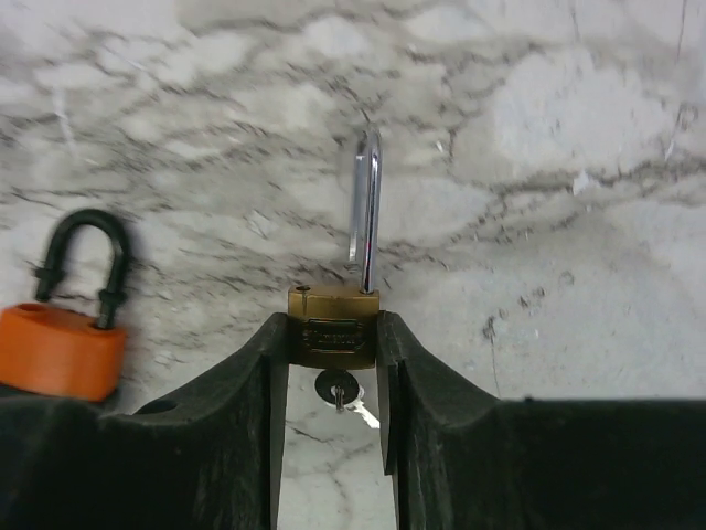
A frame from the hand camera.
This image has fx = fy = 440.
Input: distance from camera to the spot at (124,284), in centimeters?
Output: around 16.2 centimeters
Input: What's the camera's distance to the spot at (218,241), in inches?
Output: around 6.5 inches
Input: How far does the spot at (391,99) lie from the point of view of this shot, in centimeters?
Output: around 15.6 centimeters
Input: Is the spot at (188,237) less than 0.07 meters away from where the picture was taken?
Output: no
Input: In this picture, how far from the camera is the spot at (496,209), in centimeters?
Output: around 16.5 centimeters
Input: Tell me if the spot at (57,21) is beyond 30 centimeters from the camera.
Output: no
